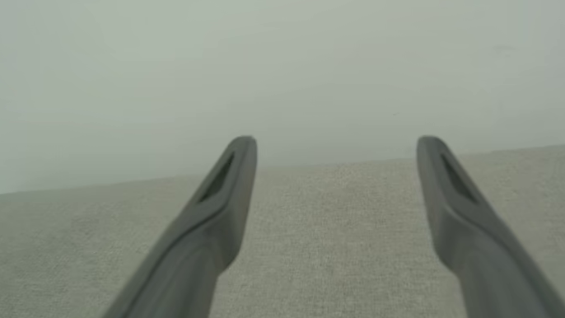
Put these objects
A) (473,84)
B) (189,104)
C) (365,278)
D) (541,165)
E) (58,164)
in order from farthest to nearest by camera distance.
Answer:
1. (58,164)
2. (189,104)
3. (473,84)
4. (541,165)
5. (365,278)

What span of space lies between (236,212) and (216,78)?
0.600 m

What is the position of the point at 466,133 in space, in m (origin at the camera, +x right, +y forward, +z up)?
(0.296, 0.616, 0.040)

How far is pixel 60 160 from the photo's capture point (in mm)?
821

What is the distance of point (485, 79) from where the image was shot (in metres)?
0.568

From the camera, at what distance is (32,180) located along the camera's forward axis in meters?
0.863

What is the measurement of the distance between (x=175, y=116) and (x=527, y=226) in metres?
0.574

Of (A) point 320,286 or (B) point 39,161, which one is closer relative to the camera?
(A) point 320,286

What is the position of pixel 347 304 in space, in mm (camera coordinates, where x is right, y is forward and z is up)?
(46, 288, -102)

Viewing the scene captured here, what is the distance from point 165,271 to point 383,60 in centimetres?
56.8

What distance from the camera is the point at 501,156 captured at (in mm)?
425

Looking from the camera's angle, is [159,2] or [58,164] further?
[58,164]

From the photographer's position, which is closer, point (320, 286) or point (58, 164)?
point (320, 286)

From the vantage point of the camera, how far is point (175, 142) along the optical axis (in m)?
0.743

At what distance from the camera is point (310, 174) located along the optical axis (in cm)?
47.6

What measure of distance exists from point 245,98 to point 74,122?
13.11 inches

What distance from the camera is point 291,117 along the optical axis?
66.8cm

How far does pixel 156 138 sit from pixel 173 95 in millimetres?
97

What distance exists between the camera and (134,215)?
0.472m

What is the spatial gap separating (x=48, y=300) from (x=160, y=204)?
0.143 m

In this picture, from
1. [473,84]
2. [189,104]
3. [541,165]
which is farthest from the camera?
[189,104]

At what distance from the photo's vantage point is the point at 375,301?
0.284 metres

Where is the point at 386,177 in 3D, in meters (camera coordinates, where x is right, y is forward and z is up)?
(0.113, 0.431, -0.020)
